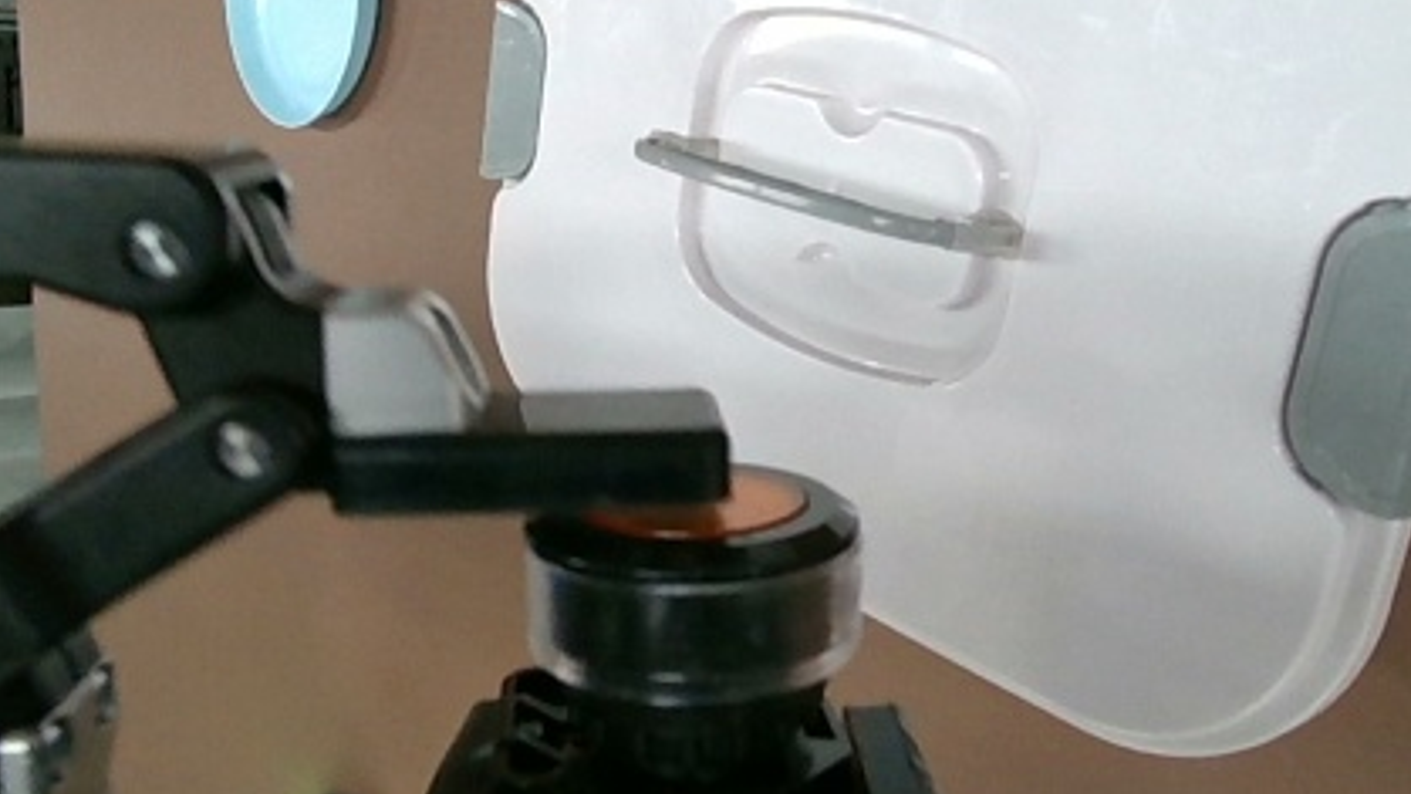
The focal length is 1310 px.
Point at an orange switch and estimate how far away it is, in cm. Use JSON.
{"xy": [693, 609], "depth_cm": 12.3}
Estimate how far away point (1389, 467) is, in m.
0.274
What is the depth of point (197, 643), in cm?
111.8
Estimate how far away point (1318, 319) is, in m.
0.282
